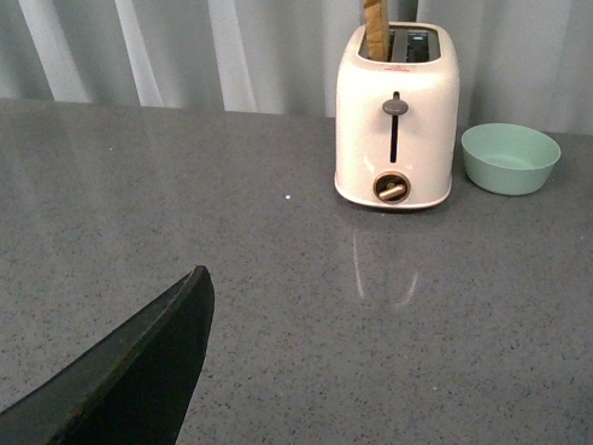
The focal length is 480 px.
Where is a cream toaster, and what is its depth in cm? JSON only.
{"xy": [397, 105], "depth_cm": 44.9}
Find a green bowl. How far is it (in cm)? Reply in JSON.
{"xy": [500, 169], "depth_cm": 55.2}
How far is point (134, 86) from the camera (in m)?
0.804
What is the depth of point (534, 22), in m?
0.647
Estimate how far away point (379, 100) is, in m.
0.463
